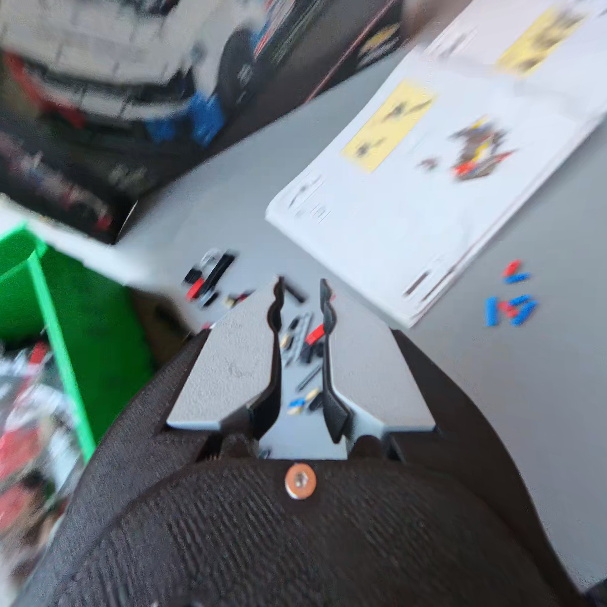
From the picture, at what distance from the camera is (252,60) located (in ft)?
0.84

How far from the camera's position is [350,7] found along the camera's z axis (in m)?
0.25

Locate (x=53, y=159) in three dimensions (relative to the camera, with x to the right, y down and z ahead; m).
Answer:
(-0.234, -0.135, 0.238)

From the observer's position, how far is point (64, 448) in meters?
0.19

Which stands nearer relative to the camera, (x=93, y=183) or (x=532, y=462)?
(x=532, y=462)

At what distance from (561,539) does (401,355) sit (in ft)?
0.74

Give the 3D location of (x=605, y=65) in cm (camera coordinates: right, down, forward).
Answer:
(29.7, -23.3, 25.0)

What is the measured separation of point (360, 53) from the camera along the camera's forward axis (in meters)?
0.29

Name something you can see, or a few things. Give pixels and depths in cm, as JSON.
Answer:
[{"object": "green plastic bin", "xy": [82, 312], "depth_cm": 20.3}, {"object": "grey table", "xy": [492, 394], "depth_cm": 20.4}]

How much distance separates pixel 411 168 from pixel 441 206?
0.05 m

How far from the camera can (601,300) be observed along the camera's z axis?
0.21m

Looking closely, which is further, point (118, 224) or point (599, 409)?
point (118, 224)

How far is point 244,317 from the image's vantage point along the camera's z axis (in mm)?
100

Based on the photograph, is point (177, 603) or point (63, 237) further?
point (63, 237)

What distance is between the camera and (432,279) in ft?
0.76

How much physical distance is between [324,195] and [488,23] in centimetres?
27.5

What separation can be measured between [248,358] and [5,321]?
1.101ft

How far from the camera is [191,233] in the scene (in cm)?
29.7
